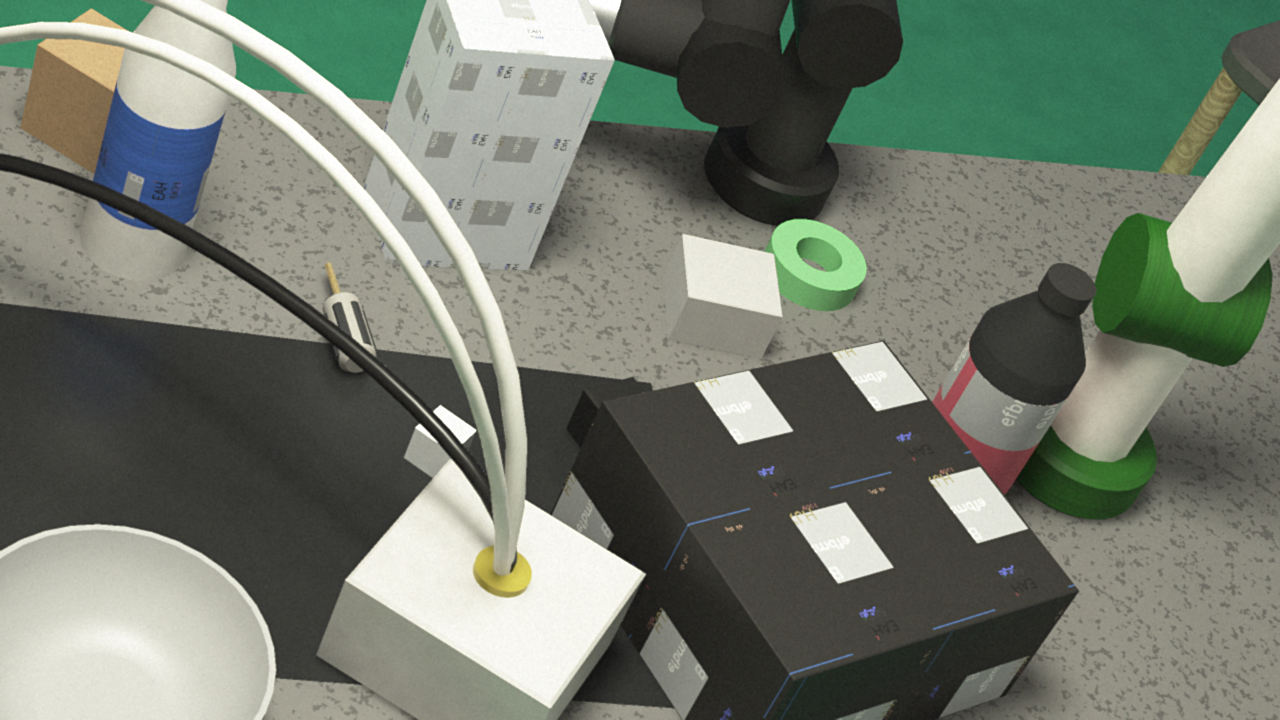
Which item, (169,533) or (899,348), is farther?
(899,348)

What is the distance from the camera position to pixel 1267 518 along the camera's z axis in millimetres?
1565

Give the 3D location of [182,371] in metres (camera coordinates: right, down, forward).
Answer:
(-0.251, 0.006, 1.343)

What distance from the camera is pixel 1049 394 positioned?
1.400 m

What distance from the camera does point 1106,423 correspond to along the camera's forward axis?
1.473 metres

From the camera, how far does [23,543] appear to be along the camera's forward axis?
1.165 m

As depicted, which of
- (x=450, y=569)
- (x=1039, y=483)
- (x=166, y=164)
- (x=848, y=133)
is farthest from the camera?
(x=848, y=133)

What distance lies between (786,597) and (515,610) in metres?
0.138

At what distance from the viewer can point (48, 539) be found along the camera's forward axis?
1.175m

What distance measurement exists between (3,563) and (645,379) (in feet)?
1.443

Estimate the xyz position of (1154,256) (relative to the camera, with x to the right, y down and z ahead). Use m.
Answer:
(0.293, -0.059, 1.394)

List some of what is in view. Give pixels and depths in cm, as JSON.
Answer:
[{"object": "box", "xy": [813, 545], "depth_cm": 127.0}]

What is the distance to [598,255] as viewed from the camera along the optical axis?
5.020 feet

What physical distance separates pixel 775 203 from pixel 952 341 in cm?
14.6

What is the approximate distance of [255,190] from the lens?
1.467m

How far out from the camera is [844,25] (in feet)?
4.932

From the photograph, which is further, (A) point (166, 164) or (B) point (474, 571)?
(A) point (166, 164)

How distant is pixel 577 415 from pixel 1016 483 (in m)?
0.294
